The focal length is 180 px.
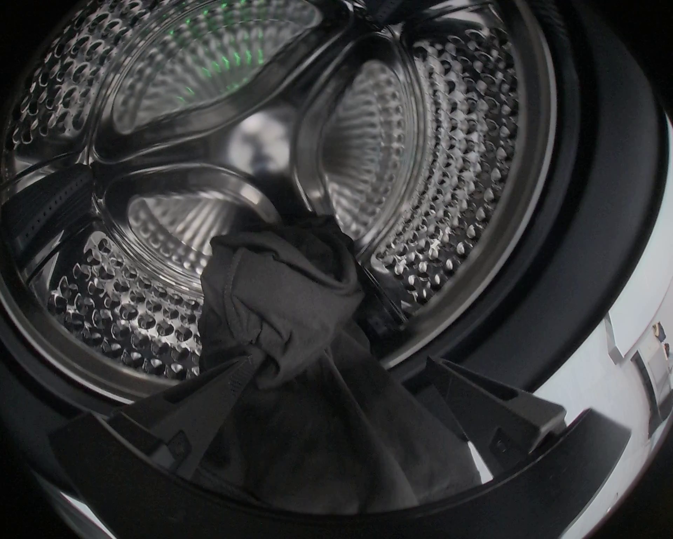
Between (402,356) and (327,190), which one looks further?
(327,190)

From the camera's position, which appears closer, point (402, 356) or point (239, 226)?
point (402, 356)

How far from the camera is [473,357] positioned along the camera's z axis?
9.7cm

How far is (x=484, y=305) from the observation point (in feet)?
0.33

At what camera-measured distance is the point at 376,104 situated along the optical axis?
0.20m

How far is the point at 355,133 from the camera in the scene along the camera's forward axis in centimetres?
20.9

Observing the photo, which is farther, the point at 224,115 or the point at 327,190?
the point at 327,190

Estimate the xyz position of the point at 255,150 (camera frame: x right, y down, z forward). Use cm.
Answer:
(-9.1, -13.1, 16.9)

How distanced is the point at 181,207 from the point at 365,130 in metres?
0.26

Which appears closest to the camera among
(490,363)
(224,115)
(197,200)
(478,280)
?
(490,363)

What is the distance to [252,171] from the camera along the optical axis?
18.2 cm

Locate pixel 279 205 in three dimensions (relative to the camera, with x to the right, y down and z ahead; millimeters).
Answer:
(-72, -79, 216)

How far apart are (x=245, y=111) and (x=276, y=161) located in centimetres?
6.5

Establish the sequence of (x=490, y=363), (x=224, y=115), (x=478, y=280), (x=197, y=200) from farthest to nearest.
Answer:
(x=197, y=200)
(x=224, y=115)
(x=478, y=280)
(x=490, y=363)

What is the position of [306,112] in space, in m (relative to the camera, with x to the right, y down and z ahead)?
(-0.033, -0.172, 0.160)

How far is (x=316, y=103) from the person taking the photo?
0.16 m

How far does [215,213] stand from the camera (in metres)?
0.20

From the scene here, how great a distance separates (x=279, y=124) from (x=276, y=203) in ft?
0.30

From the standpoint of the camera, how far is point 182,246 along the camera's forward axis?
20.6 cm

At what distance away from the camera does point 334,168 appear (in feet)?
0.72

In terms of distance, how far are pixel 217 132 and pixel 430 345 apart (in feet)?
0.93

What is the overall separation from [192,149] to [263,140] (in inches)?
3.25

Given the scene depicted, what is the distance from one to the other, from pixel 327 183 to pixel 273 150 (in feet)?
0.26
